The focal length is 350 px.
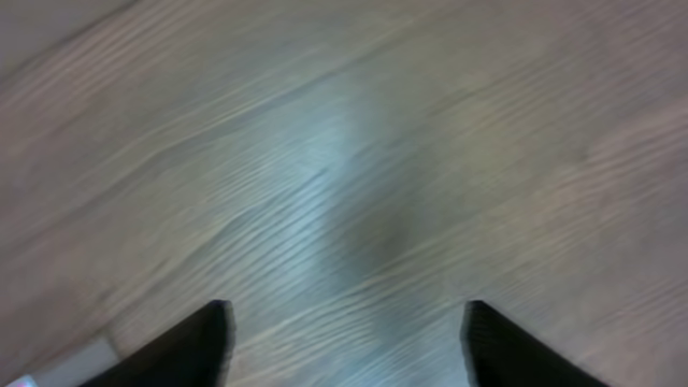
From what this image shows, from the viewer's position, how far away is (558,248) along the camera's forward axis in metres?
0.366

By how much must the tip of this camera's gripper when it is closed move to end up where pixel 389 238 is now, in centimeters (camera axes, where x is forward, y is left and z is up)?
(27.2, -5.1, -1.3)

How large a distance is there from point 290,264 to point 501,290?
22.4 centimetres

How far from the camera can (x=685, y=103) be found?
1.198 ft

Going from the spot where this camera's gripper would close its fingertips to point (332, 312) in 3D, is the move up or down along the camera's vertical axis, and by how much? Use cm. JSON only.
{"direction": "down", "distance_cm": 9.2}

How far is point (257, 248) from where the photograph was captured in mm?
367

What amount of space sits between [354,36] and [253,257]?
256 millimetres

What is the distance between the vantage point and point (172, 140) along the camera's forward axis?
1.205 ft

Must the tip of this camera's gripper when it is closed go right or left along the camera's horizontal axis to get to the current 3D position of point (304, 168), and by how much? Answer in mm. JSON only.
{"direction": "left", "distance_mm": 38}

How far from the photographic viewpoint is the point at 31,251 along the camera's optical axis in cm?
36.8

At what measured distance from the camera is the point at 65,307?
36.7 centimetres

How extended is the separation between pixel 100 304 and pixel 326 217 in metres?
0.258

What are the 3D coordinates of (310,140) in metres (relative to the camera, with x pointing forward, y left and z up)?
(0.367, 0.032, 0.054)

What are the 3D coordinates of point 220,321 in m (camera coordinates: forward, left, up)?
(0.089, 0.031, -0.033)

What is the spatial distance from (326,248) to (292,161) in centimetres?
9.8

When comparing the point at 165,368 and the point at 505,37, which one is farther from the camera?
the point at 505,37

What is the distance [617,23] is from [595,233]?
224mm

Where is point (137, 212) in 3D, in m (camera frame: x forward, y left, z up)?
(0.367, 0.216, -0.021)

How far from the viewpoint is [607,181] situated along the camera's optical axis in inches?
14.41

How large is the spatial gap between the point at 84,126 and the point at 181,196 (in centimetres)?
12.8

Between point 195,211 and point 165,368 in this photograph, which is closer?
point 165,368

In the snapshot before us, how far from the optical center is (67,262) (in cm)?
36.7

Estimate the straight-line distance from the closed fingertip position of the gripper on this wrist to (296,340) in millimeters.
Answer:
302

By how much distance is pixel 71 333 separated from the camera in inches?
14.46

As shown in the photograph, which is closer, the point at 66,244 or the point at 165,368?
the point at 165,368
